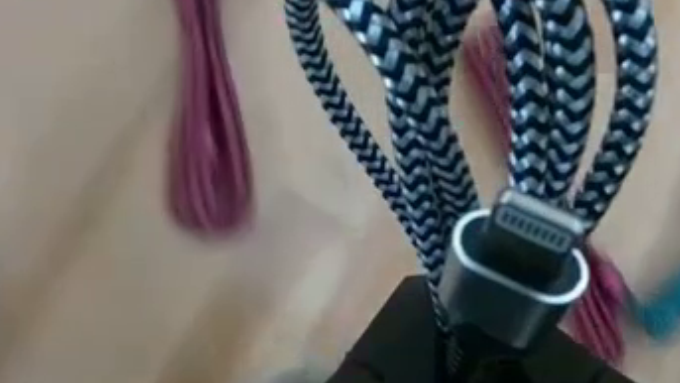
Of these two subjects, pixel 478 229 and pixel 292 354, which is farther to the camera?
pixel 292 354

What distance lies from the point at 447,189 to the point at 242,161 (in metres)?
0.181

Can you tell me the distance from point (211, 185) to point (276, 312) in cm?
5.7

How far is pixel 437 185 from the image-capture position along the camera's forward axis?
0.081m

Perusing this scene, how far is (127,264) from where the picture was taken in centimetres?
24.9

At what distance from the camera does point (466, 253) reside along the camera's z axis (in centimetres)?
7.1

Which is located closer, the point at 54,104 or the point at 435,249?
the point at 435,249

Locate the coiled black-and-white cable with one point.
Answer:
(518,72)

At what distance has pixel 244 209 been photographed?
0.832ft

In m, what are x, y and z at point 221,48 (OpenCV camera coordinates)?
(-0.046, -0.056, 0.257)

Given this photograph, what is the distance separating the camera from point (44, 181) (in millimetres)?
246

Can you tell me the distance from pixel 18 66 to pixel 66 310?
0.300 feet

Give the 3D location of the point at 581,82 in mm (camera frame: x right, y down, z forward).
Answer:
(27, -12, 69)

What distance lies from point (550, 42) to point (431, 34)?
0.014 meters

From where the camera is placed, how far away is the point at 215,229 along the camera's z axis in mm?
245

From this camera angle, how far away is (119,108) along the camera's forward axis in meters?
0.256

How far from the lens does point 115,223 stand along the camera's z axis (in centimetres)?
25.0

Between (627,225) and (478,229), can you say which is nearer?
(478,229)
